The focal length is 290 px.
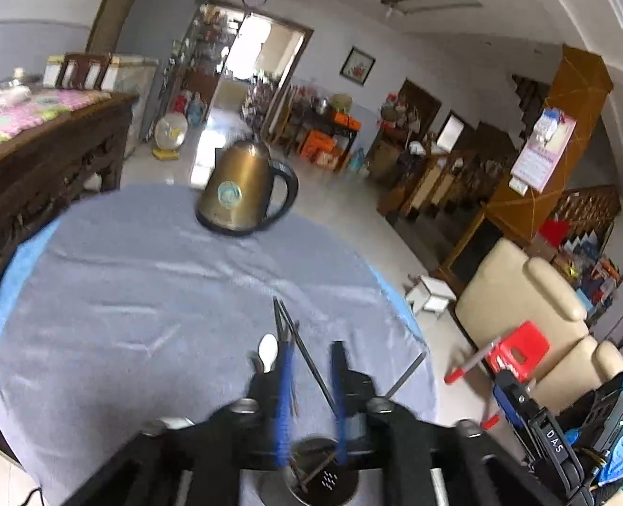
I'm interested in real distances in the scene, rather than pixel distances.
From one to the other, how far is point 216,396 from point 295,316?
0.218m

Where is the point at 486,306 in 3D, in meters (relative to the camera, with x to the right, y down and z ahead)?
(1.219, 0.346, 1.745)

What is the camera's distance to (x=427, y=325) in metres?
1.819

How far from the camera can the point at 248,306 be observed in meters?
0.480

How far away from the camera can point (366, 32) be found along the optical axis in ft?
11.667

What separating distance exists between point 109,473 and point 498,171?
4087 millimetres

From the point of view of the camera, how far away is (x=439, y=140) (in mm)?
4947

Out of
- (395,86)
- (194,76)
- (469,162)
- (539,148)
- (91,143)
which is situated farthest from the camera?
(395,86)

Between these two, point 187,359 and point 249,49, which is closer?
point 187,359

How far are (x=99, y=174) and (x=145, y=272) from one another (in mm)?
578

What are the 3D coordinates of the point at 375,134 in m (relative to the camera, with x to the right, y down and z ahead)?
(1.089, -2.041, 4.655)

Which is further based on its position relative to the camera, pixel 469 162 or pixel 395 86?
pixel 395 86

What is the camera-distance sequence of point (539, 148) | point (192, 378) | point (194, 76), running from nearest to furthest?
point (192, 378)
point (539, 148)
point (194, 76)

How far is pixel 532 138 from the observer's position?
1.649 meters

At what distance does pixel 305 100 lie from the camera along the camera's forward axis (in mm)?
3800

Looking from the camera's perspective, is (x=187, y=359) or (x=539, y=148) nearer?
(x=187, y=359)

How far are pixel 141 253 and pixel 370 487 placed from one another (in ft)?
1.706

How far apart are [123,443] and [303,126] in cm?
430.3

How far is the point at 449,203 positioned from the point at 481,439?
376.4 centimetres

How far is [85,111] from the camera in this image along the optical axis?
44.4 centimetres

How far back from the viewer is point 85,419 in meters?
0.207

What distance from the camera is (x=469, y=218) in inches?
121.08

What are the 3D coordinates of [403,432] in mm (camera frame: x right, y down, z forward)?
(25, 48, 66)
